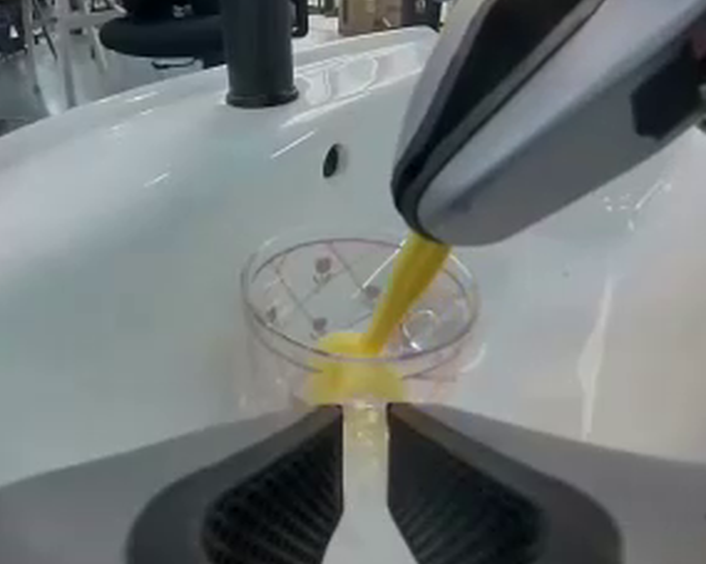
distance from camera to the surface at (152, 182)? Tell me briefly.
The estimated depth of the surface at (152, 182) from the camera is 14.1 cm.
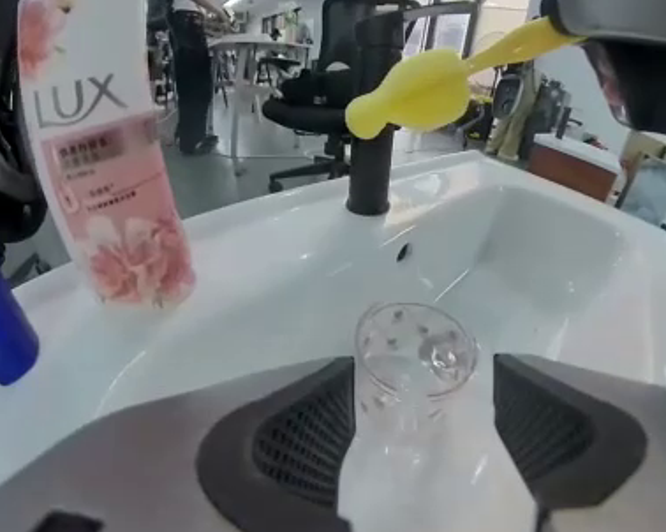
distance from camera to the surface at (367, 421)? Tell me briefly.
The estimated depth of the surface at (367, 421) from the camera is 22.2 cm.
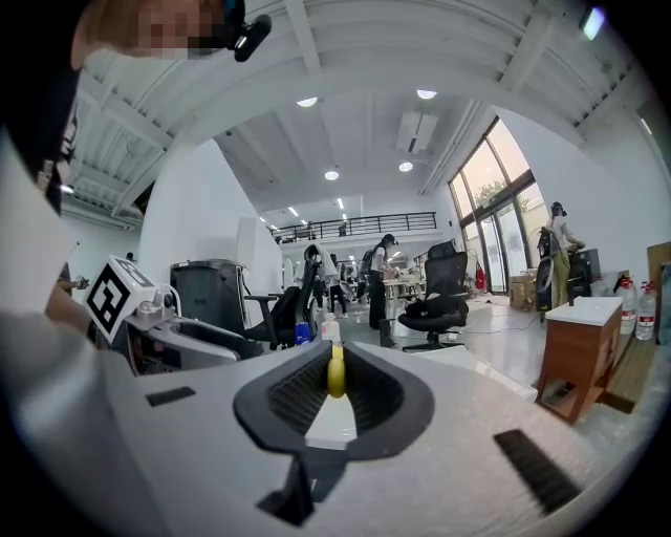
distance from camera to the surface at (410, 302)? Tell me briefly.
The estimated depth of the surface at (410, 302) from the camera is 151.7 cm.
